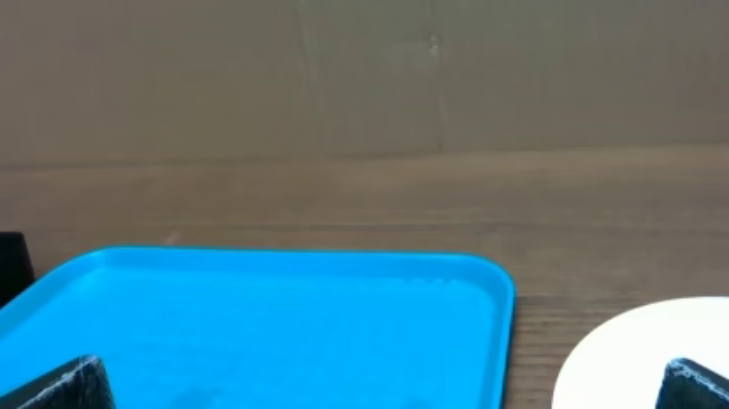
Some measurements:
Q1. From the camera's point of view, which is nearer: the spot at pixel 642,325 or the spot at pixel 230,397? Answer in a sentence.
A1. I'd say the spot at pixel 642,325.

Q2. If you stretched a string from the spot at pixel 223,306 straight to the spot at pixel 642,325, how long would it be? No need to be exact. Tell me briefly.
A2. Estimated: 30 cm.

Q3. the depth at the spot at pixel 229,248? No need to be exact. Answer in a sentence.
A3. I'd estimate 54 cm.

